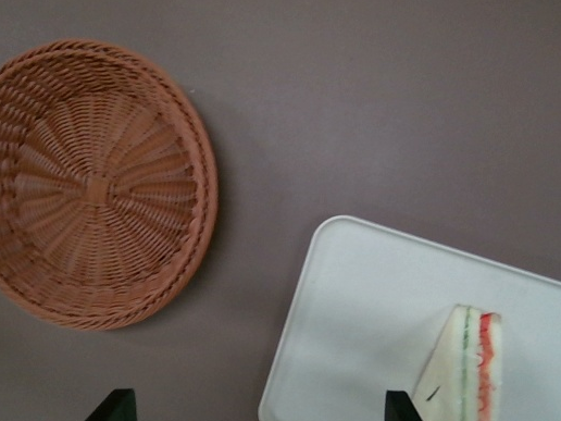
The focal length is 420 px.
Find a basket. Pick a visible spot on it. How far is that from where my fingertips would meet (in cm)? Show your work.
Where the fingertips would meet: pixel (264, 395), depth ≈ 16.3 cm
Basket: pixel (86, 177), depth ≈ 46.9 cm
Forward = object depth - fingertip depth = 46.9 - 16.3 = 30.6 cm
Right of the fingertips ≈ -22.2 cm
Down from the fingertips ≈ -14.4 cm
Total distance = √(forward² + right² + down²) = √(30.6² + (-22.2)² + (-14.4)²) = 40.5 cm
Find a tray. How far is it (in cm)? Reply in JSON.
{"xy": [377, 292], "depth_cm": 45.6}
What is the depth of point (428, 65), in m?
0.427
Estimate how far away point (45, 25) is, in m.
0.471
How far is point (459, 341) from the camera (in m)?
0.446
